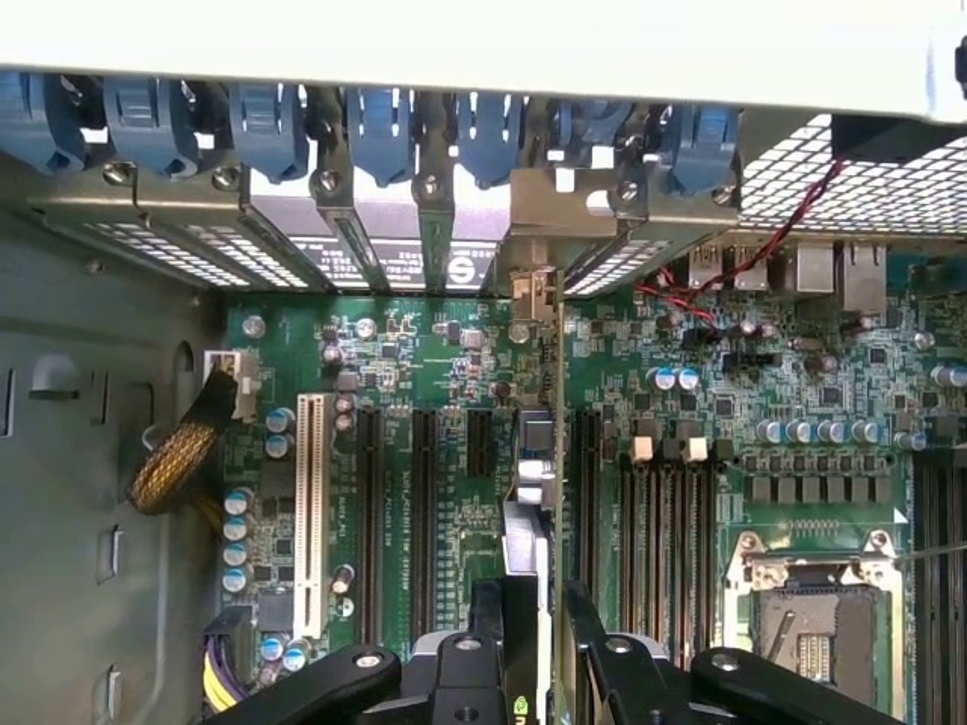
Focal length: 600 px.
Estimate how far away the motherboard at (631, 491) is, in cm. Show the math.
Real size ~ 27.5 cm
Opposite edges: (224, 477), (916, 502)
Apparent size = sqrt((916 - 224)**2 + (502 - 477)**2) = 692 px
Distance = focal length * real size / apparent size = 600 * 27.5 / 692 = 23.8 cm
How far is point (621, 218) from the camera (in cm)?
12.5
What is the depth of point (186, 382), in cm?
20.7
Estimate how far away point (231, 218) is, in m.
0.12
